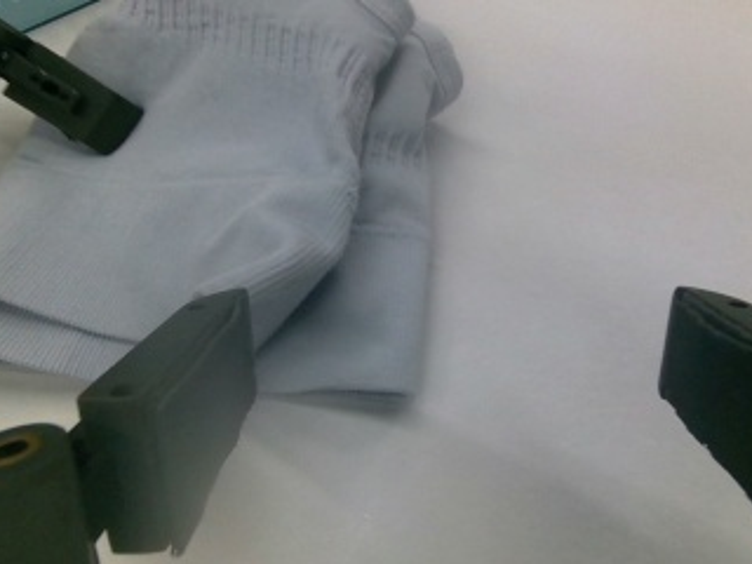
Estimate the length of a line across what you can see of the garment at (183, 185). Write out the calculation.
Real size ≈ 15.4 cm
Opposite edges: (3, 174), (430, 202)
Apparent size = sqrt((430 - 3)^2 + (202 - 174)^2) = 428 px
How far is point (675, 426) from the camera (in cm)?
13.5
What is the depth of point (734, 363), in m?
0.08
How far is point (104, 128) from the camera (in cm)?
18.5
